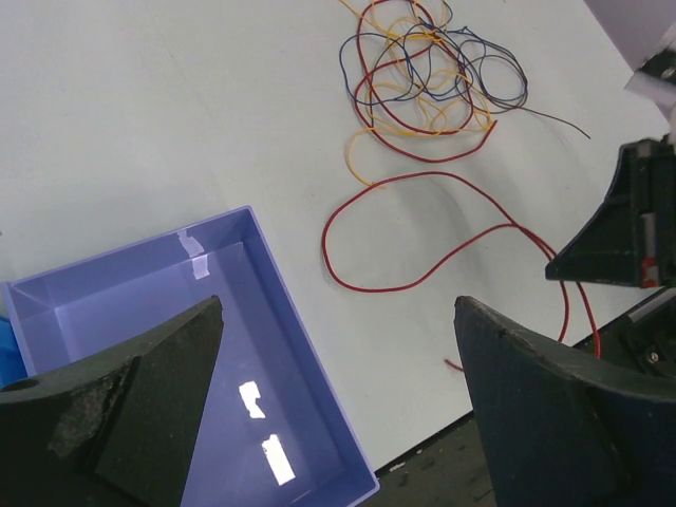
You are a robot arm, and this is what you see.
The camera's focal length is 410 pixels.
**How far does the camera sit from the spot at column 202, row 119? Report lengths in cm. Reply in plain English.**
Close to 40.7 centimetres.

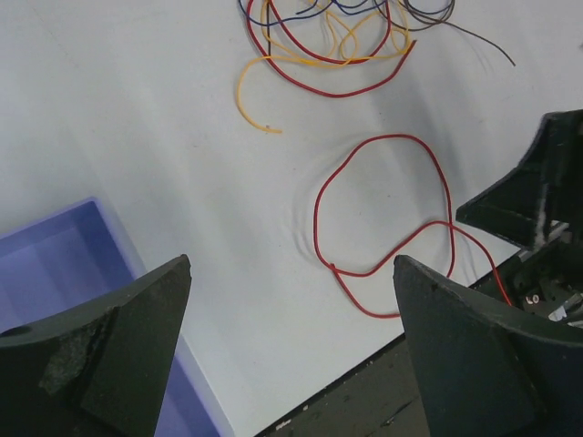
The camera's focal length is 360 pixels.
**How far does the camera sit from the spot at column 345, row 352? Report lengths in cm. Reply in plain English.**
Close to 34.9 centimetres.

